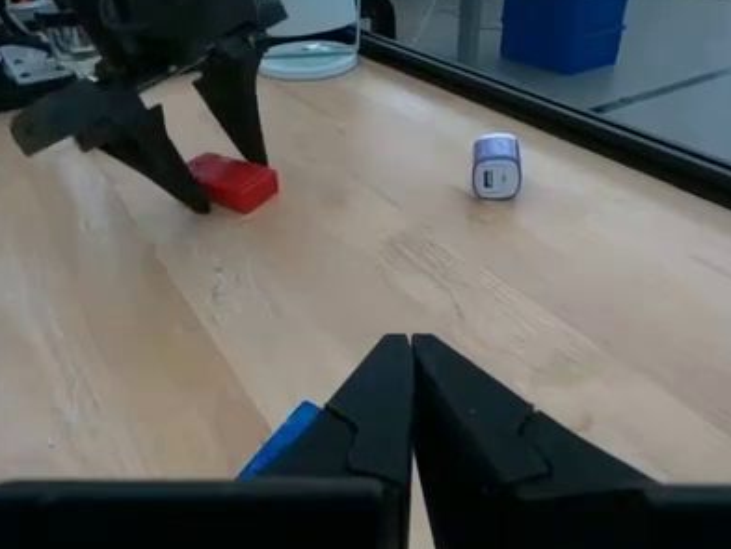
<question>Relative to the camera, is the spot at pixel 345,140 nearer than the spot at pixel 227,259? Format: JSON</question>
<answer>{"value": false}</answer>
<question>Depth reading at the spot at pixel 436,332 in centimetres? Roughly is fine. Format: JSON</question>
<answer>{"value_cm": 28}</answer>
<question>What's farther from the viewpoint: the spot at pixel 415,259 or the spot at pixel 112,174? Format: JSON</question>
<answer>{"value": "spot at pixel 112,174"}</answer>
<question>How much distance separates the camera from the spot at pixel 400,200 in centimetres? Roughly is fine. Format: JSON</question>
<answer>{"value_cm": 38}</answer>
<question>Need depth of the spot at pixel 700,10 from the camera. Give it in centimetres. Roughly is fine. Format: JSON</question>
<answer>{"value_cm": 392}</answer>
